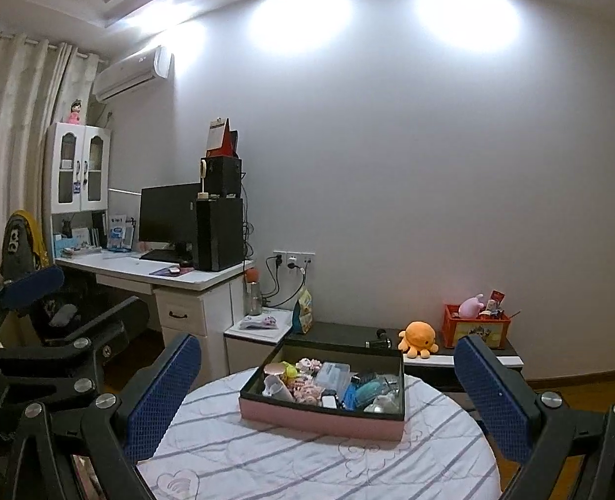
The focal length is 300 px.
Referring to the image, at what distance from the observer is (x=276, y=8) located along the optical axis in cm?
153.8

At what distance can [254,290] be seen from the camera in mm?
1675

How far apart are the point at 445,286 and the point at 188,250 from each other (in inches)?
59.71

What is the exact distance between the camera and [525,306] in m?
1.36

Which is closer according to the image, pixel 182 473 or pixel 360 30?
pixel 182 473

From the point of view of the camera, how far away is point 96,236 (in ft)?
7.12

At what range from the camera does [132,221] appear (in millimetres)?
2069

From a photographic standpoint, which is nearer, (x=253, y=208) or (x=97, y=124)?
(x=253, y=208)

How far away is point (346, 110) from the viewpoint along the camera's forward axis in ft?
4.97

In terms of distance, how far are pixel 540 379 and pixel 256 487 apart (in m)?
1.92

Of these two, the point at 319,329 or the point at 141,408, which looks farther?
the point at 319,329

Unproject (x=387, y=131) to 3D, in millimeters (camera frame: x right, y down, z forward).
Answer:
(416, -624, 1469)

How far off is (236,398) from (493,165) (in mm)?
1553

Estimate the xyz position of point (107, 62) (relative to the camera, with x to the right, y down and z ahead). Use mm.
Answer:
(-1994, -1823, 2056)

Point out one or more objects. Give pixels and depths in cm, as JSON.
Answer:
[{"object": "round striped-cloth bench", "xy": [312, 489], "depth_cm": 31.6}]

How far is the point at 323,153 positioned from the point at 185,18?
5.521 feet

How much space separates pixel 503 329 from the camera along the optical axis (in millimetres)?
1218

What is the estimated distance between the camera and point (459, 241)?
1.44 m
